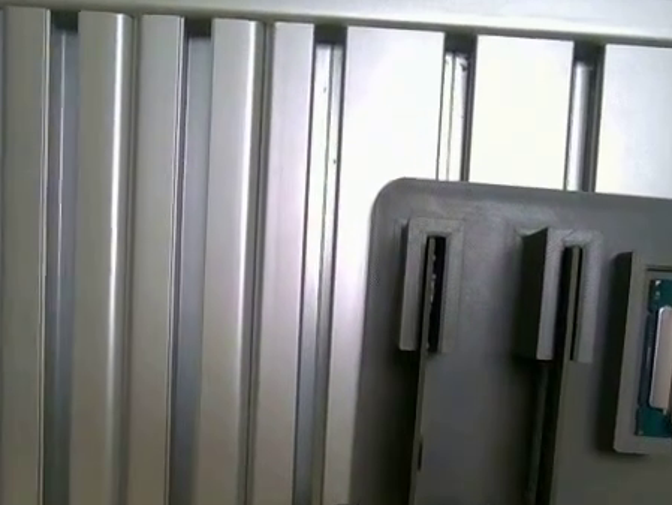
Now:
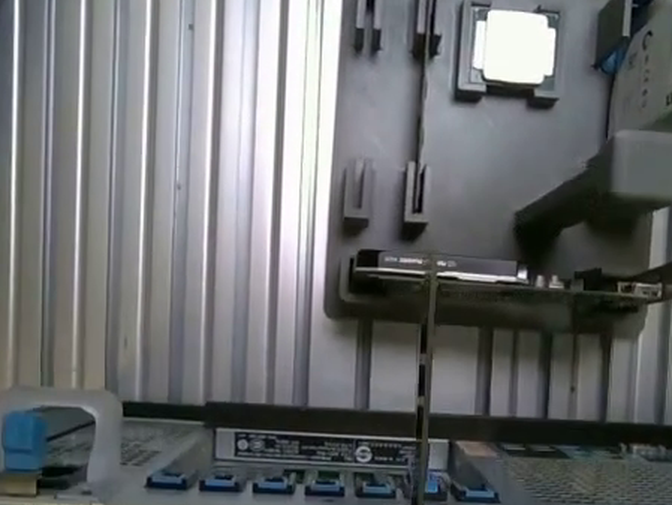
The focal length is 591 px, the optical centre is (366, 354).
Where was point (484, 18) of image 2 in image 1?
out of view
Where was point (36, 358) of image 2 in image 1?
out of view
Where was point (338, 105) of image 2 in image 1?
[361, 462]
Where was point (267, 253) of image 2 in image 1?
out of view
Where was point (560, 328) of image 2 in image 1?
out of view
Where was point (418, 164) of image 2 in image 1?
out of view
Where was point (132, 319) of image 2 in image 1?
out of view
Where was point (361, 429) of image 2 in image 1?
out of view
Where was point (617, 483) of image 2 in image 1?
out of view
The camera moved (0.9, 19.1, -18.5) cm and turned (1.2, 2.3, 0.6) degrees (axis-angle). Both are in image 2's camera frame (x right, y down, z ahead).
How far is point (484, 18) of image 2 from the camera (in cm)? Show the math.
Match in image 1: out of view, so can't triangulate
Depth ~ 35.3 cm
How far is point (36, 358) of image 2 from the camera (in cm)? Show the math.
Match in image 1: out of view, so can't triangulate
Depth ~ 36.4 cm
